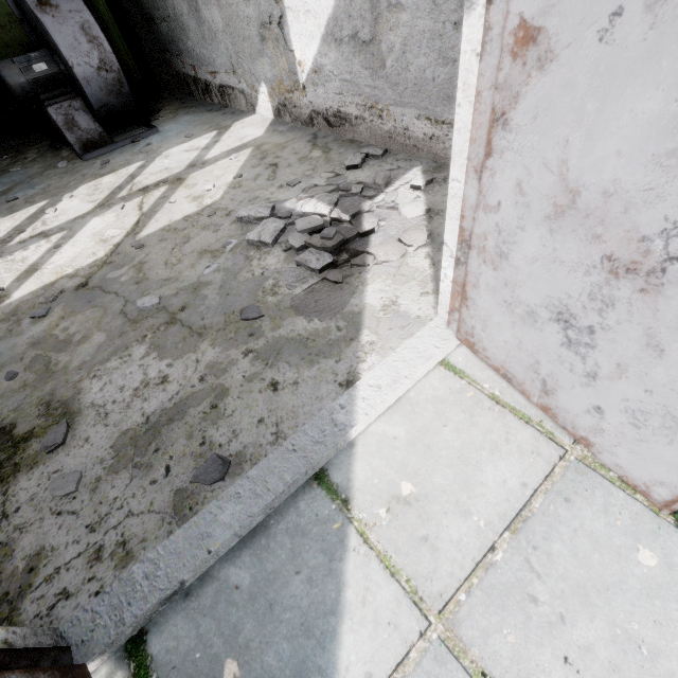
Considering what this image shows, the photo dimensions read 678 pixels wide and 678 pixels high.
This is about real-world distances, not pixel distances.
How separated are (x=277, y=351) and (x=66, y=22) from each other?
623cm

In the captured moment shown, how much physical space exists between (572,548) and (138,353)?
2.73 meters

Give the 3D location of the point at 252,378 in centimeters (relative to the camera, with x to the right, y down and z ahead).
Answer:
(-54, 25, 212)

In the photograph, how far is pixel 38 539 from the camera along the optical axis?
1672mm

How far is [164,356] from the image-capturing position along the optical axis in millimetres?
2369

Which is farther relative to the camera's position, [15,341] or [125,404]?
[15,341]

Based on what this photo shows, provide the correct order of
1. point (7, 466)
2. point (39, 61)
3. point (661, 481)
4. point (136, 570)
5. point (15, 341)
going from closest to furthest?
1. point (661, 481)
2. point (136, 570)
3. point (7, 466)
4. point (15, 341)
5. point (39, 61)

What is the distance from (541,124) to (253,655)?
217 cm

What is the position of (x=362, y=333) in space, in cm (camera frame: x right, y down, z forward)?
(16, -4, 222)

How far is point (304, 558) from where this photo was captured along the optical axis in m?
1.53

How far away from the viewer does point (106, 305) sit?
113 inches

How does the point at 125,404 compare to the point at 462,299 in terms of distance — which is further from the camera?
the point at 125,404

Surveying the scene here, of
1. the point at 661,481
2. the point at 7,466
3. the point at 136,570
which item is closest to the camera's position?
the point at 661,481

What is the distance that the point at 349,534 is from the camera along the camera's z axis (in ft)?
5.14

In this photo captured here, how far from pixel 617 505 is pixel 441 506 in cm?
74

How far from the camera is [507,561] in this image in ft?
4.62

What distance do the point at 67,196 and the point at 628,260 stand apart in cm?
609

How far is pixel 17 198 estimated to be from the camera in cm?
496

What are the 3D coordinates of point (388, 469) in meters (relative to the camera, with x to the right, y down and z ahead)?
(0.25, 0.67, 1.73)

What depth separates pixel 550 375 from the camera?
153 centimetres

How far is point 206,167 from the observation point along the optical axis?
461cm

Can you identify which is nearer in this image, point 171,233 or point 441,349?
point 441,349

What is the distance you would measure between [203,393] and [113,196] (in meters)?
3.85
